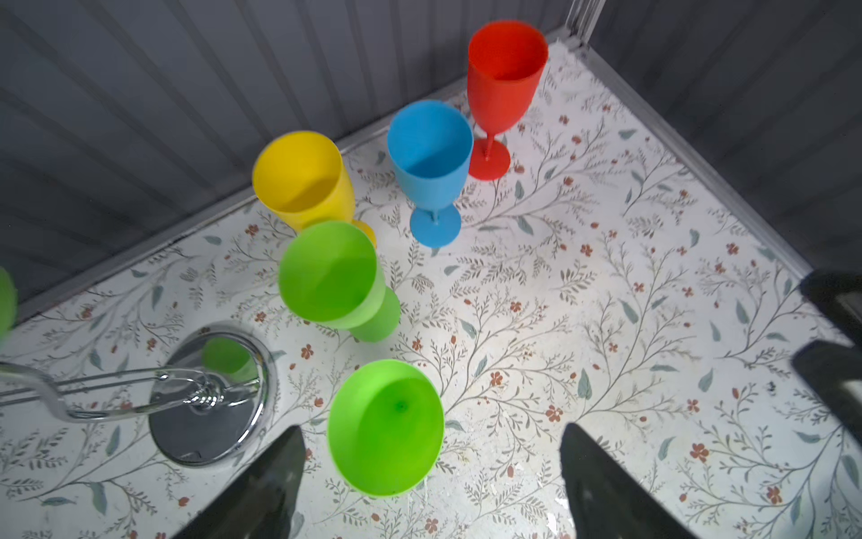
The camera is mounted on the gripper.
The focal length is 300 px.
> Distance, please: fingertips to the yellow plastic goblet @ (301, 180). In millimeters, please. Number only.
309
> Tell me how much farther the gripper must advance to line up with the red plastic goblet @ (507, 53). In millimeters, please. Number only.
356
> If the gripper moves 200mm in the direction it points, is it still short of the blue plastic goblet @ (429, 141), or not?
yes
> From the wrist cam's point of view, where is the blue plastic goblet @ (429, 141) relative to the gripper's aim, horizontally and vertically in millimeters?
right: 2 and up: 57
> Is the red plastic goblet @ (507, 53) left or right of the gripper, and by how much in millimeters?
right: 93
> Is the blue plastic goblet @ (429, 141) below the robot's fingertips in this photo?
no
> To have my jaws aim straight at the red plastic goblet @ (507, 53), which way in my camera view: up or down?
up
